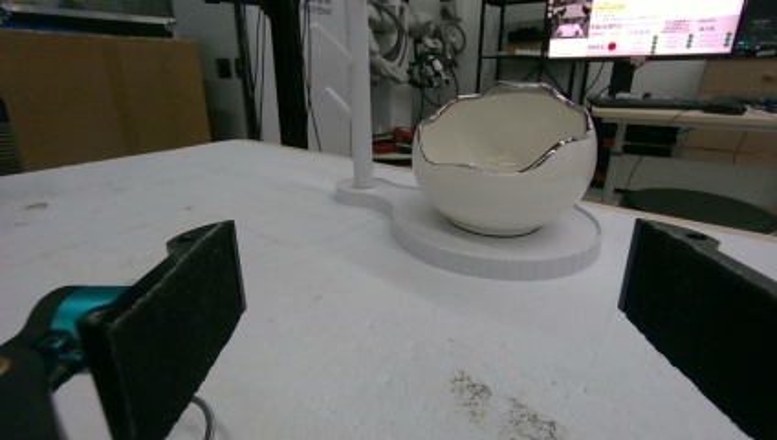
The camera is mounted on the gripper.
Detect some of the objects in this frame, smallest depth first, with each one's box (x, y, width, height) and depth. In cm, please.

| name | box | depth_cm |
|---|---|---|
| white plastic stand | [335, 0, 266, 280] | 28.3 |
| white ceramic bowl | [412, 82, 184, 154] | 34.3 |
| black stool | [619, 189, 158, 44] | 98.0 |
| monitor | [544, 0, 202, 59] | 141.7 |
| cardboard box | [682, 59, 95, 108] | 156.2 |
| cardboard box | [0, 29, 211, 141] | 157.2 |
| cardboard box | [504, 42, 38, 13] | 278.3 |

